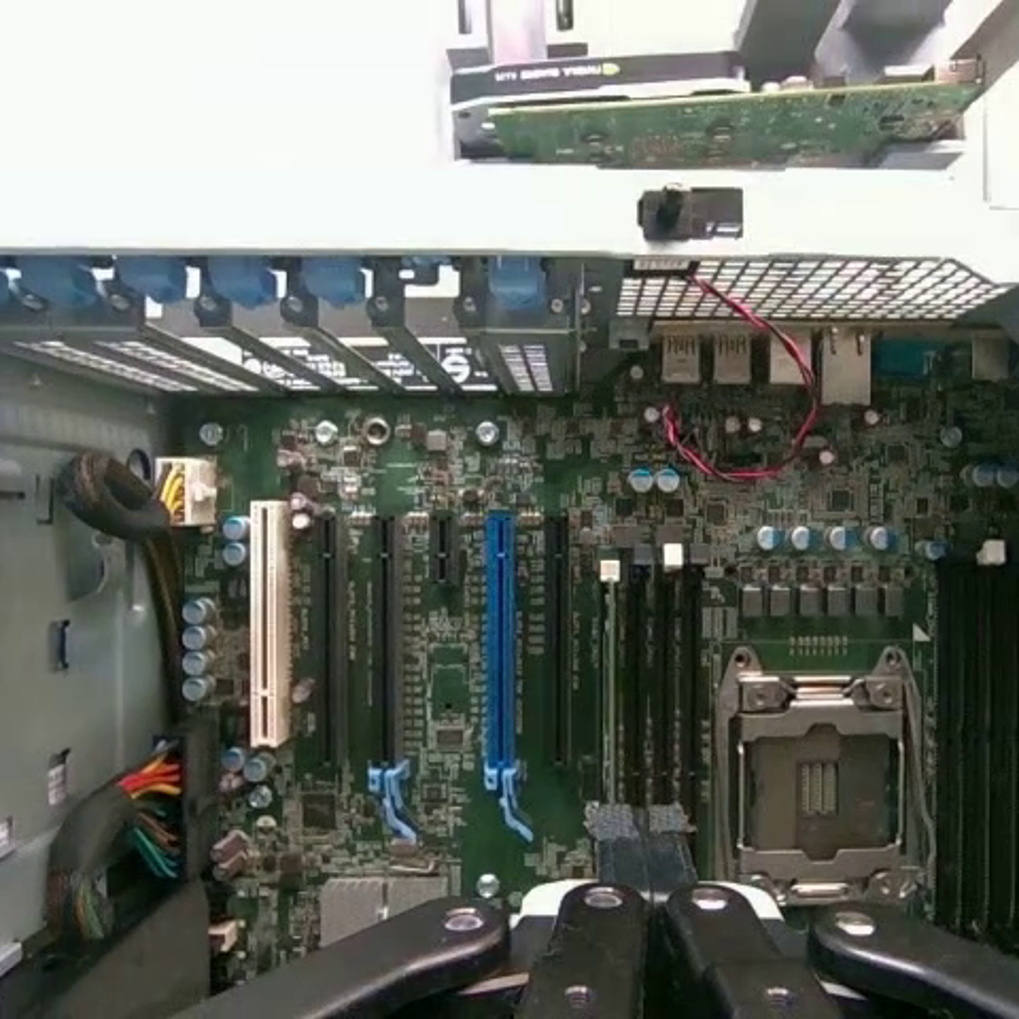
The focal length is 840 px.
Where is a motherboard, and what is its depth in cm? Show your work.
Location: (478, 616)
Endpoints: (193, 684), (936, 607)
Size in pixels = √((936 - 193)² + (684 - 607)²) = 747 px
True size ≈ 27.1 cm
Distance from the camera = focal length × true size / size in pixels = 840 × 27.1 / 747 = 30.5 cm
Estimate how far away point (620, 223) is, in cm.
15.6
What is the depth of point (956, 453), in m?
0.311
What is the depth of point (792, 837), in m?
0.305
